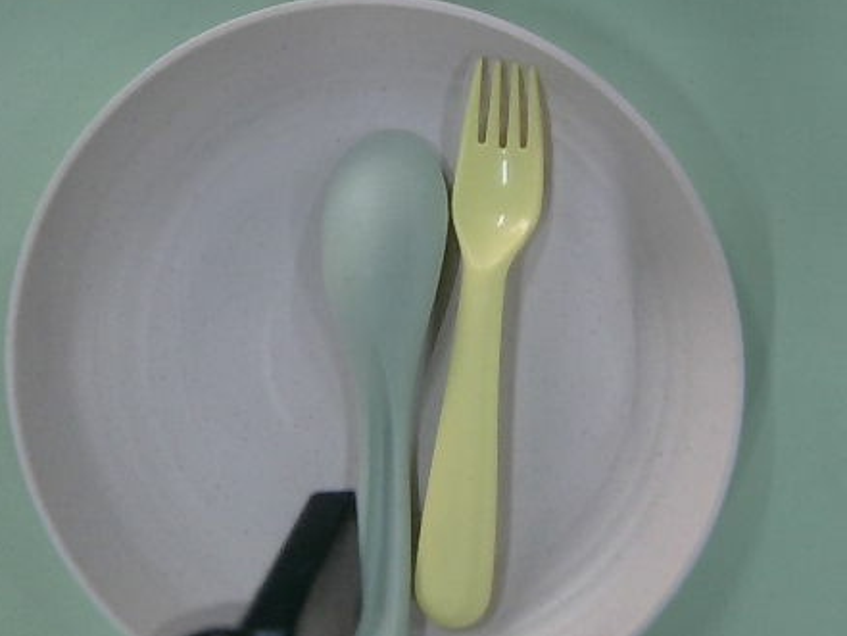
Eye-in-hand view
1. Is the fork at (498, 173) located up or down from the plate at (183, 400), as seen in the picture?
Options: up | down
up
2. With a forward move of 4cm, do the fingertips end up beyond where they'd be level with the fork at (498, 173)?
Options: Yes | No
No
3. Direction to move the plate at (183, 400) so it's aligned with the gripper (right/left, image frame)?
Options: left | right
right
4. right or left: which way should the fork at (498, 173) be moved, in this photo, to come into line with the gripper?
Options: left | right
right
